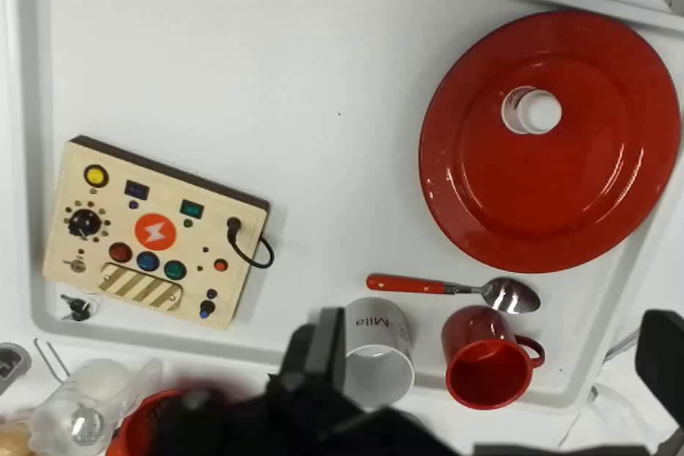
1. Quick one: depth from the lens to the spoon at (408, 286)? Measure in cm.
59.9 centimeters.
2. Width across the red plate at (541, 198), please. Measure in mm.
259 millimeters.
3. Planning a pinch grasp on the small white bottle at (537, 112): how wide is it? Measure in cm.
4.1 centimeters.
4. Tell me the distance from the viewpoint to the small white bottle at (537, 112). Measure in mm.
468 millimeters.
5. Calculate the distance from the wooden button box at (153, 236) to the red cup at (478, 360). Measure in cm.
38.6 centimeters.
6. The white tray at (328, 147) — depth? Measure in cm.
53.8 centimeters.
